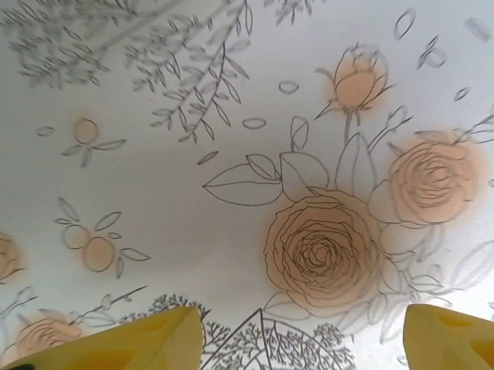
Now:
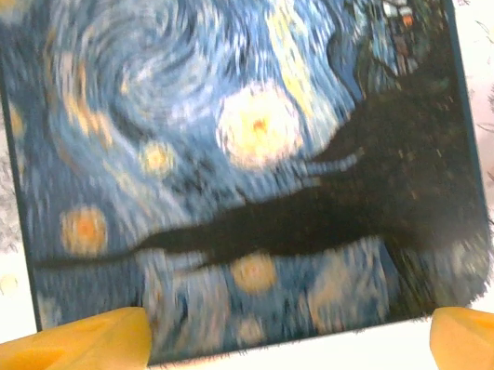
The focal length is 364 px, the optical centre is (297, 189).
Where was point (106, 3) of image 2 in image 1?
out of view
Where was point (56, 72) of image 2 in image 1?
out of view
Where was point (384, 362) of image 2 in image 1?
out of view
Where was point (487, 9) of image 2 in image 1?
out of view
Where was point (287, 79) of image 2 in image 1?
out of view
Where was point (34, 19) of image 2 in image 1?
out of view
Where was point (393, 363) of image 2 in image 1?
out of view
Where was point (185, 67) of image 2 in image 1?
out of view
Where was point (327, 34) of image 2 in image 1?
out of view
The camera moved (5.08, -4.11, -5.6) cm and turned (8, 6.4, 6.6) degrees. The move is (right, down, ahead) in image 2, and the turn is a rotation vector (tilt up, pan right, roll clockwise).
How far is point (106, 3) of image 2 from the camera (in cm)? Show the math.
In image 1: out of view, so can't triangulate
Estimated depth ≈ 9.8 cm
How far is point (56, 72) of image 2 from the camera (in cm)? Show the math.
In image 1: out of view, so can't triangulate
Estimated depth ≈ 9.7 cm
